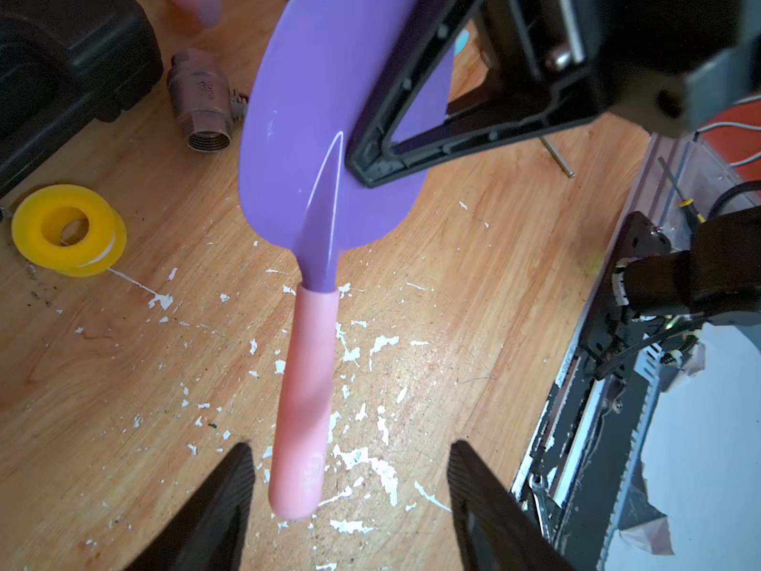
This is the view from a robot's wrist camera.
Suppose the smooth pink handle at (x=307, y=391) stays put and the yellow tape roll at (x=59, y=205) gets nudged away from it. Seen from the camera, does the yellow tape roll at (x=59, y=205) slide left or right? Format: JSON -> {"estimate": "left"}
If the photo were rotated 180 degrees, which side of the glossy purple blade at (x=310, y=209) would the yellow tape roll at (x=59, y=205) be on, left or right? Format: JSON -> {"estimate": "right"}
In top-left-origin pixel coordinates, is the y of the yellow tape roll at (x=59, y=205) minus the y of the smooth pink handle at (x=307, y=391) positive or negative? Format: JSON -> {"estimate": "negative"}
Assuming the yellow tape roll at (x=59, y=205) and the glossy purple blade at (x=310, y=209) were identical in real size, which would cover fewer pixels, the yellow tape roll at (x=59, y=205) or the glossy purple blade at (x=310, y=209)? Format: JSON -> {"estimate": "the yellow tape roll"}
